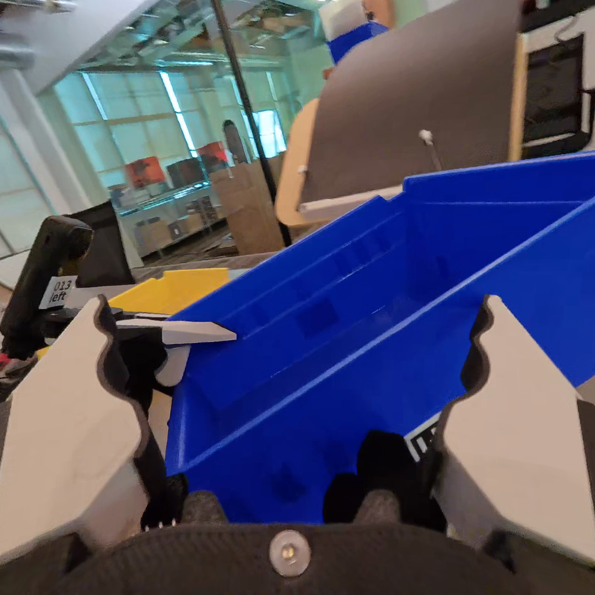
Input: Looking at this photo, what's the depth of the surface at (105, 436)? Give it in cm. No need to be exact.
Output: 7
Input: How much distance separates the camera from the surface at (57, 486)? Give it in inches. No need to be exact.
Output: 2
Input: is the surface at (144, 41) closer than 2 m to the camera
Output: No
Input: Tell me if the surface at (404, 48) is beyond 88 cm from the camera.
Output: No
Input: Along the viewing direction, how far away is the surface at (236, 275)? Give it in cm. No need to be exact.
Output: 99
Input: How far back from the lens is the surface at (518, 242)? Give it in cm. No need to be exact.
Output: 25
